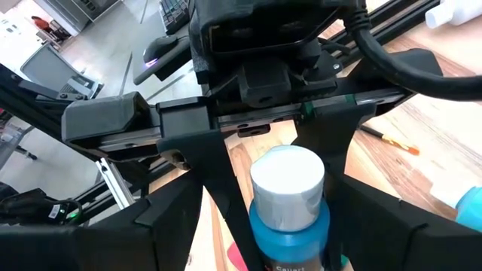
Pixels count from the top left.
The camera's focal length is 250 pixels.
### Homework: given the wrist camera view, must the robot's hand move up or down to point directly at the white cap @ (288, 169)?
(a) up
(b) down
(a) up

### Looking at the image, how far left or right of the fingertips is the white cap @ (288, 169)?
right by 0.006 m

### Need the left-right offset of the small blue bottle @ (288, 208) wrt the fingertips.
right by 0.006 m

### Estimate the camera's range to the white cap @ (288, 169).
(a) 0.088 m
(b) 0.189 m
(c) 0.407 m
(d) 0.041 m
(a) 0.088 m

